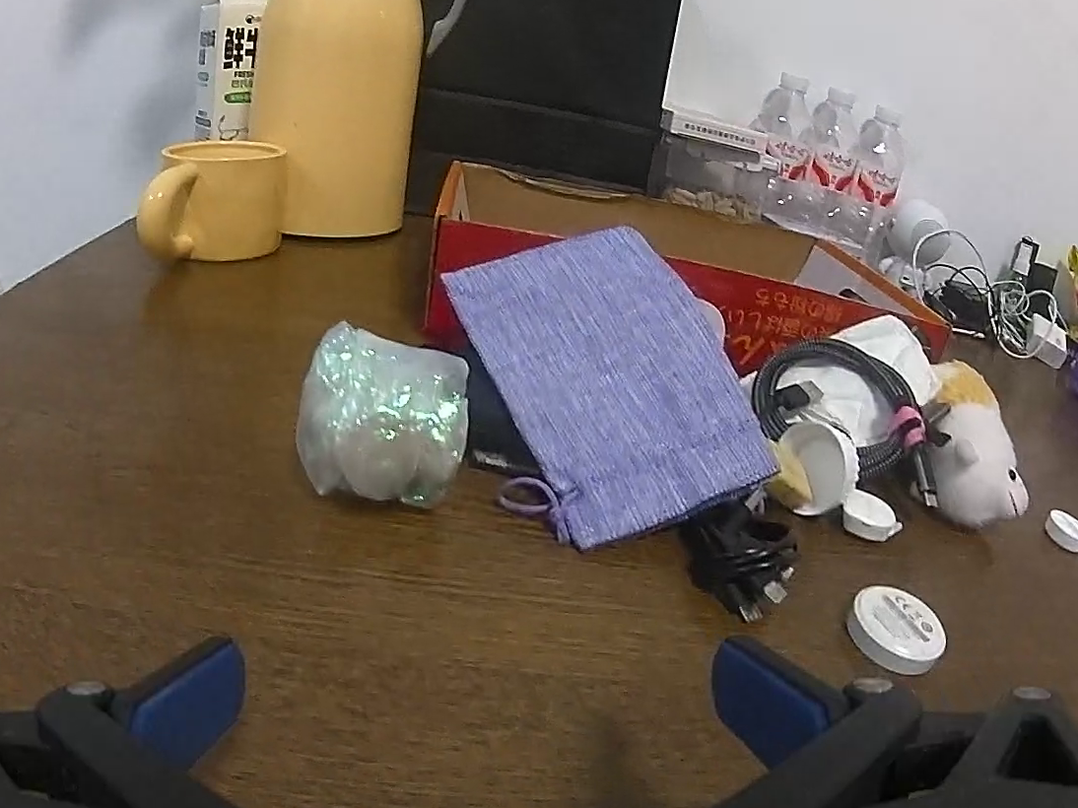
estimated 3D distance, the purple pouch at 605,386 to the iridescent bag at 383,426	10 cm
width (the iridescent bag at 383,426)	6 cm
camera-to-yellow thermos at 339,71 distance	50 cm
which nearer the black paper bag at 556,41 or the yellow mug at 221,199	the yellow mug
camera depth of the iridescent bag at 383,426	23 cm
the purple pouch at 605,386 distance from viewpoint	29 cm
